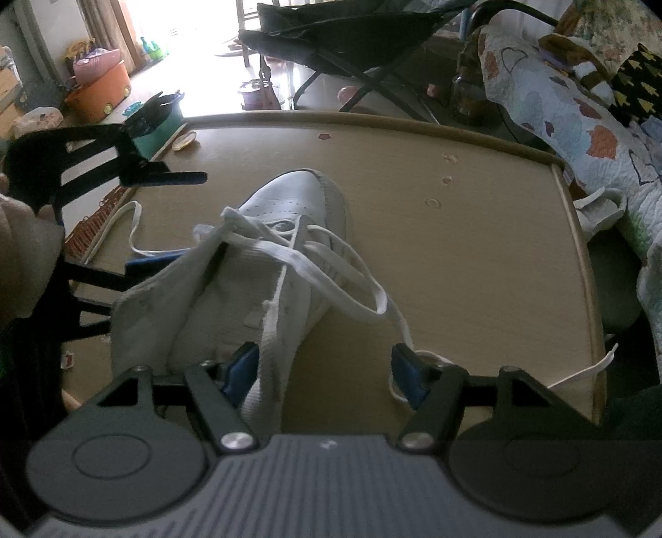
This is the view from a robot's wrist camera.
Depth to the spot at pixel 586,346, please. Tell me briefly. Maybe 173 millimeters.
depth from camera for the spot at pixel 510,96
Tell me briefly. Its depth is about 751 millimeters.
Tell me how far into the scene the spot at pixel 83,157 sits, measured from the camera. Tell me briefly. About 130 millimeters from the camera.
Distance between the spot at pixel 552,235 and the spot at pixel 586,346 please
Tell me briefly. I get 108 millimeters.
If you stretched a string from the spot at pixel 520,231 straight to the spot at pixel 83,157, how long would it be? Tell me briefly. Roughly 334 millimeters in a straight line.
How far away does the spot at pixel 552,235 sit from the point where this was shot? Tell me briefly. I'd say 228 millimeters.
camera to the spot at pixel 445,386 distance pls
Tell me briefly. About 76 millimeters from the camera.
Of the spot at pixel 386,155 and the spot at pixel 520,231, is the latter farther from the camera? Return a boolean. False
